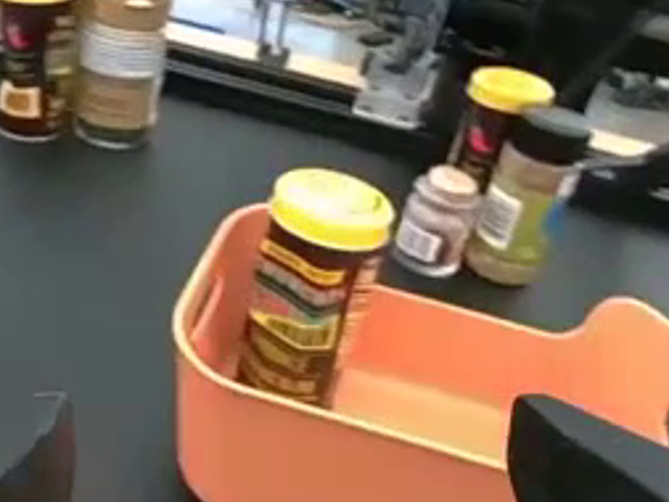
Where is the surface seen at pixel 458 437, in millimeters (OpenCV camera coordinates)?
(57, 89, 414)

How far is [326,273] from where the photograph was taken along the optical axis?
1.138 feet

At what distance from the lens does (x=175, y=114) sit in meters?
0.666

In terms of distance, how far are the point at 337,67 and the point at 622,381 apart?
0.492 metres

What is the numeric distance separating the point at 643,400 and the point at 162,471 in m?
0.209

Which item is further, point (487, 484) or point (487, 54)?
point (487, 54)

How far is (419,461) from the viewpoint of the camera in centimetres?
28.8

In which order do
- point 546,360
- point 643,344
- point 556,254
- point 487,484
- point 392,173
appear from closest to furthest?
point 487,484
point 643,344
point 546,360
point 556,254
point 392,173

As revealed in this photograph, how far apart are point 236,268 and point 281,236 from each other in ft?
0.161

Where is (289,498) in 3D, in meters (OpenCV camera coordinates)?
(-0.017, 0.091, 0.311)

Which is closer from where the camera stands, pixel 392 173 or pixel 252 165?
pixel 252 165

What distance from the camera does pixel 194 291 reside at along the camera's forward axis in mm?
327

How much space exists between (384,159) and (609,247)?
0.174 metres

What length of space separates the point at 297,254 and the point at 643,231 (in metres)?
0.409

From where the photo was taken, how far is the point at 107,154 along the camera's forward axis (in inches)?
22.92

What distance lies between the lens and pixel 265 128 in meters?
0.679

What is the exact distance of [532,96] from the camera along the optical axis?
53.0 cm

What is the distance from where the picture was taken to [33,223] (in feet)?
1.601

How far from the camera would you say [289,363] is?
0.369 meters

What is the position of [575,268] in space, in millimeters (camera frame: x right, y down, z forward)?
(157, 12, 599)

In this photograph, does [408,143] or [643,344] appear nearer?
[643,344]

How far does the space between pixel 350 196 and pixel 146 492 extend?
0.147 m

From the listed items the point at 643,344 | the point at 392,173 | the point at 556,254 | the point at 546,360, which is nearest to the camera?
the point at 643,344
